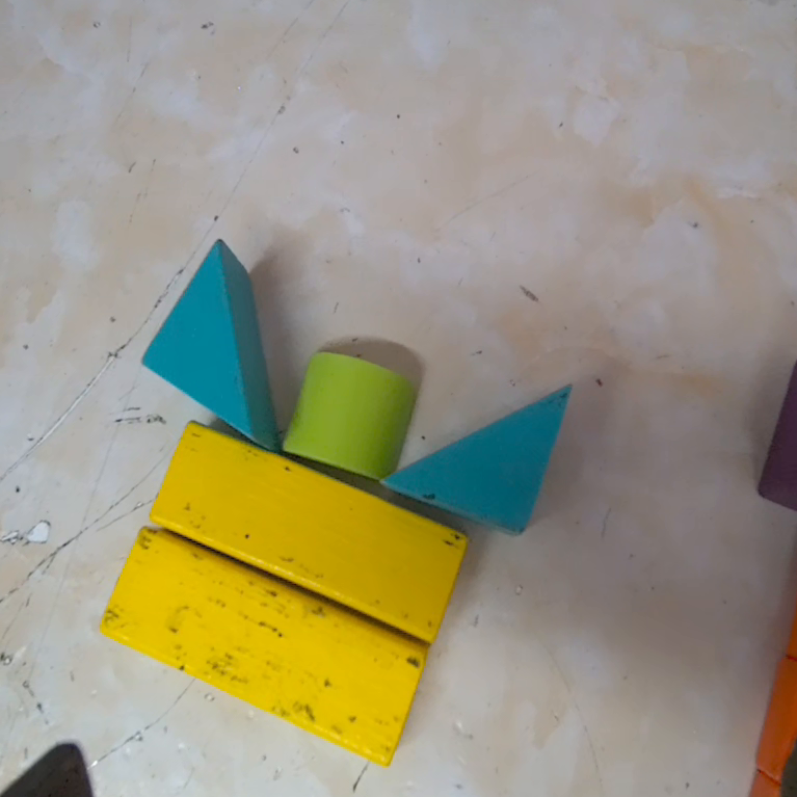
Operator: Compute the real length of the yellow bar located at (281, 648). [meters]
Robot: 0.089 meters
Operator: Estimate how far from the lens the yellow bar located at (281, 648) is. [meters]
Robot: 0.193 meters
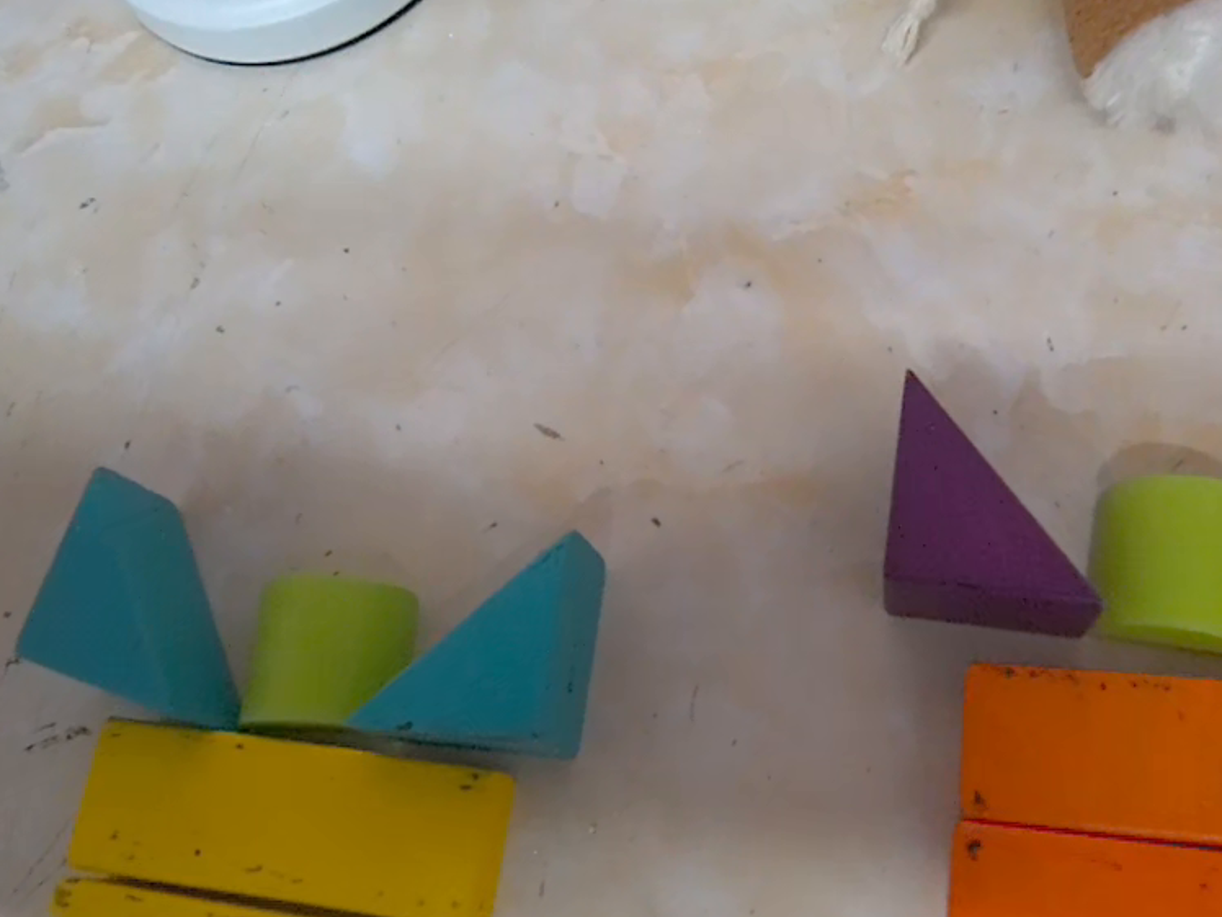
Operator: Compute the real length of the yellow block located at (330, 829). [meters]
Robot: 0.093 meters
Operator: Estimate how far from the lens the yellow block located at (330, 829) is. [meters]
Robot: 0.227 meters
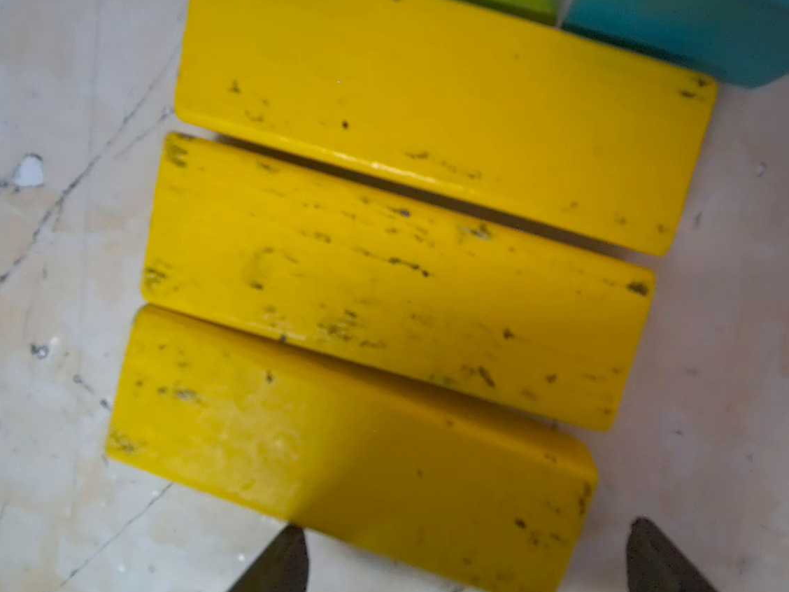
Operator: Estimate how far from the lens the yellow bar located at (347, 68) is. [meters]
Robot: 0.080 meters
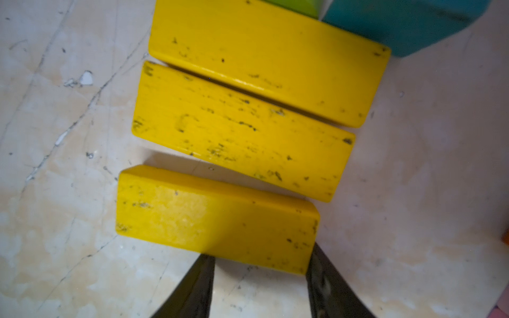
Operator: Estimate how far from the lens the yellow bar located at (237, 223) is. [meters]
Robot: 0.081 meters
